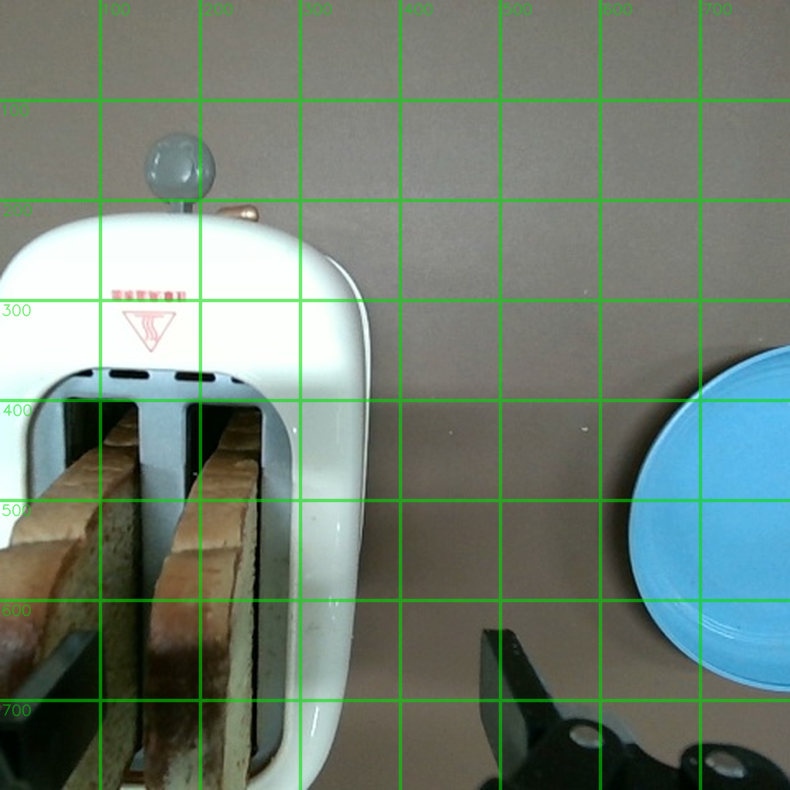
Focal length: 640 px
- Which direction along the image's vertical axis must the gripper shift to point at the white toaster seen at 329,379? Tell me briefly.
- Looks like up.
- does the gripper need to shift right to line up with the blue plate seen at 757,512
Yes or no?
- yes
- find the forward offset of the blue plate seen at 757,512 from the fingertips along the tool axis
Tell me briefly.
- Something like 19.9cm.
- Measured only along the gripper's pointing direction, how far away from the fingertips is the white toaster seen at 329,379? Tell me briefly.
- About 5.2cm along the axis.
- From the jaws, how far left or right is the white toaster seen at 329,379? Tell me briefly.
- Approximately 0.9cm to the right.
